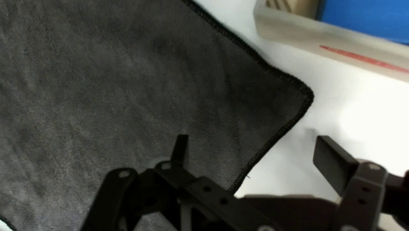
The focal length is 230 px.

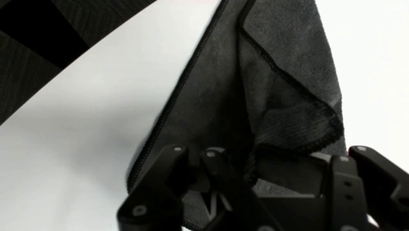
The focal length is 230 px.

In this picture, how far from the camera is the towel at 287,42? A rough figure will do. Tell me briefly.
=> Maybe 21 centimeters.
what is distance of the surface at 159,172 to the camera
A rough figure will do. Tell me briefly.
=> The depth is 11 centimeters.
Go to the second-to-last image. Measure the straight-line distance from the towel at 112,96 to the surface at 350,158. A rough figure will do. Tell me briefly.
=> That's roughly 19 centimeters.
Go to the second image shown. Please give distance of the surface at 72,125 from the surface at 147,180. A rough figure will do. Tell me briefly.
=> My estimate is 13 centimeters.
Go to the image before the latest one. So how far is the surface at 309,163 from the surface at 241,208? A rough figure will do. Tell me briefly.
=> The distance is about 13 centimeters.
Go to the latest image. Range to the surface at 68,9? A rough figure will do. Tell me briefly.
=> About 88 centimeters from the camera.
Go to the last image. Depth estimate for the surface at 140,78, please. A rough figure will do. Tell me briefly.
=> 21 centimeters from the camera.
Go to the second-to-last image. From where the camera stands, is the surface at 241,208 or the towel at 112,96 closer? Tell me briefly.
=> The surface at 241,208 is nearer.
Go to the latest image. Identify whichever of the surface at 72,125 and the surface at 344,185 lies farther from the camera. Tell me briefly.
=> The surface at 72,125 lies farther out.
